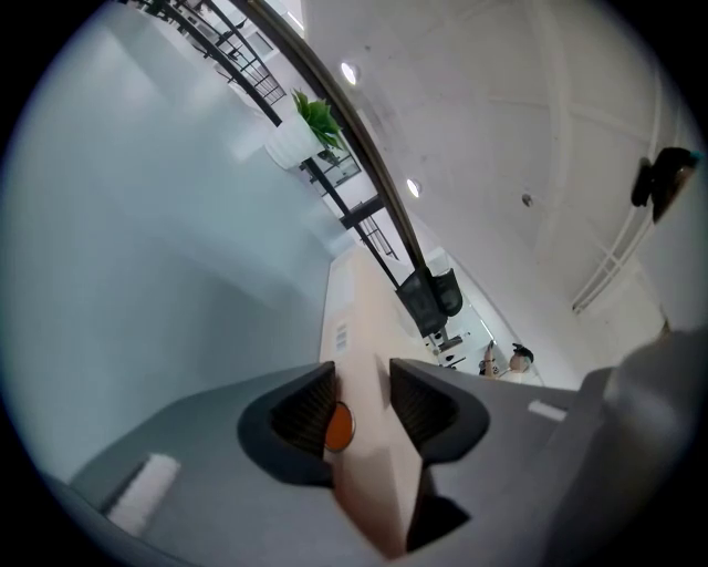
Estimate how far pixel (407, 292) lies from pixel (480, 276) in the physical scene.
Estimated: 2.93 metres.
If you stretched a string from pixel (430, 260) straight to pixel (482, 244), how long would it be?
Close to 1.38 metres.
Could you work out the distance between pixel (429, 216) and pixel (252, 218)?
~4.77 metres
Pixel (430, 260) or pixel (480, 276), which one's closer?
The nearer one is pixel (480, 276).
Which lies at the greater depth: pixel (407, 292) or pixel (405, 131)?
Looks like pixel (405, 131).
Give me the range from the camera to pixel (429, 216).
4.10 metres or so.
